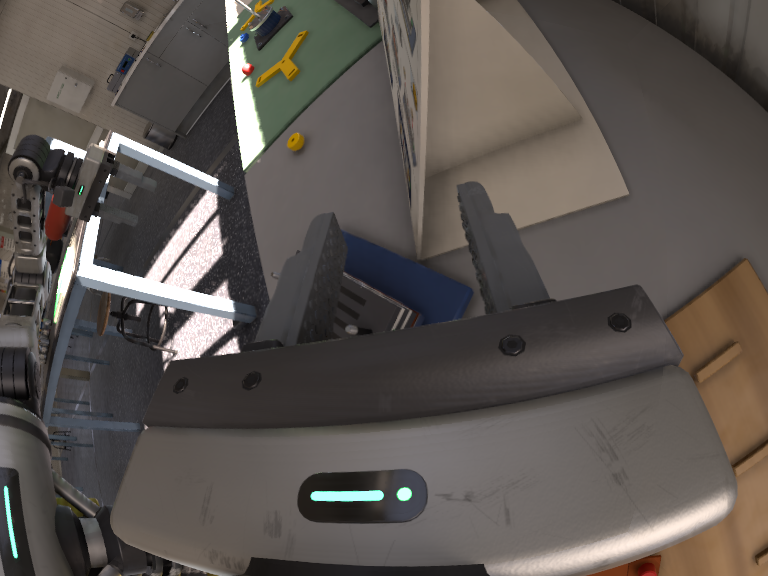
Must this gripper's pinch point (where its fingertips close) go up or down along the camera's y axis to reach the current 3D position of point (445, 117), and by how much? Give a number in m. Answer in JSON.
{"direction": "up", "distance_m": 0.106}

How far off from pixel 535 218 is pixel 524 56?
0.419 ft

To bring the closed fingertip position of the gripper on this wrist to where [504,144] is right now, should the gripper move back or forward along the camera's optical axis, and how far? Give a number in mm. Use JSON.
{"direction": "forward", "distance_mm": 147}

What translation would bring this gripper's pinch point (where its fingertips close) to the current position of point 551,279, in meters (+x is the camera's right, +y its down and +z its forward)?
(0.122, 0.023, 0.107)

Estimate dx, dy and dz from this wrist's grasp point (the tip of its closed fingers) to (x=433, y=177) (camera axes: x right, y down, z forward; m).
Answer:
(0.042, -0.077, 0.187)

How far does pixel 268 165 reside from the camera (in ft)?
1.714

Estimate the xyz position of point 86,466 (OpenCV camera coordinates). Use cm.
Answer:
(-458.0, 274.8, 373.0)

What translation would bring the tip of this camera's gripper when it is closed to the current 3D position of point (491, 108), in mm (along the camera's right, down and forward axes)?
(79, -112, 103)

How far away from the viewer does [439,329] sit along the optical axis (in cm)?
6.6

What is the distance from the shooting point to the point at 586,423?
0.142 feet

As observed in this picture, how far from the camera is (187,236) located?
2.411 metres

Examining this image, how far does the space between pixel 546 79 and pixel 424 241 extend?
0.582 feet

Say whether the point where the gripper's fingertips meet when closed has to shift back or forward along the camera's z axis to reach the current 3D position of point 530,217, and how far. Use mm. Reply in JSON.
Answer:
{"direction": "forward", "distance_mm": 124}

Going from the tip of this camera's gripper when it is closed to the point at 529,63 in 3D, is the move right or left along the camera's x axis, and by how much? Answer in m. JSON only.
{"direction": "right", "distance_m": 0.097}

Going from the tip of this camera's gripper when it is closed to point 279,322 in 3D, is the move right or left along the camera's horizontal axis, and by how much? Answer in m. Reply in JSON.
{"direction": "left", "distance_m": 0.036}

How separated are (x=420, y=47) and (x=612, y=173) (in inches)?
8.11

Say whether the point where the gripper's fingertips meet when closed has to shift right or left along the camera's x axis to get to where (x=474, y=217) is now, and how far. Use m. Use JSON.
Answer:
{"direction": "right", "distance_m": 0.024}

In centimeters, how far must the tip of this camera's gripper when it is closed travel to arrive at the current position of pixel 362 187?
25.8

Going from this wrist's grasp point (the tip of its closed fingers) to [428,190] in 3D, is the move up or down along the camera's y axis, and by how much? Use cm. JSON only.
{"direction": "up", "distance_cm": 6.4}

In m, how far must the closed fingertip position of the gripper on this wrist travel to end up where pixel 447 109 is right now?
0.156
